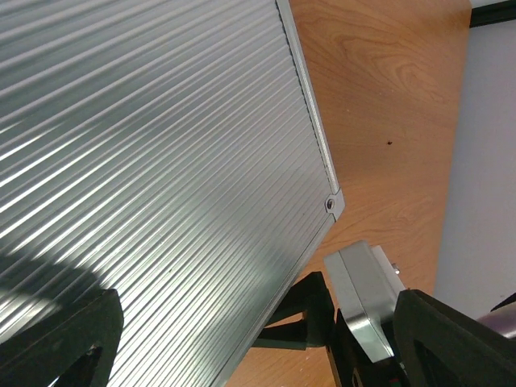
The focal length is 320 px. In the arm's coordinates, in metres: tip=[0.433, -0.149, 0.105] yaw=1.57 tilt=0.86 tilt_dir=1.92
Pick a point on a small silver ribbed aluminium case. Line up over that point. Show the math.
Small silver ribbed aluminium case: pixel (167, 177)
Spot straight below the gripper: (190, 276)
Offset right in the picture ≈ -0.008 m
Offset up in the picture ≈ 0.038 m
Picture right, in the arm's axes = (cos(yaw), sin(yaw)) = (cos(1.57), sin(1.57)) = (0.001, 1.000)
Picture up, in the arm's axes = (-sin(yaw), cos(yaw)) = (-1.000, 0.001)
Move = offset right × picture right + offset up × picture up = -0.008 × (0.001, 1.000) + 0.038 × (-1.000, 0.001) = (-0.038, -0.008) m
Goal = tip + move = (0.433, -0.149) + (-0.038, -0.008) = (0.395, -0.157) m
Distance to move = √((-0.038)² + (-0.008)²) = 0.039 m
Lined up already (within 0.02 m)? 0.039 ≥ 0.02, so no
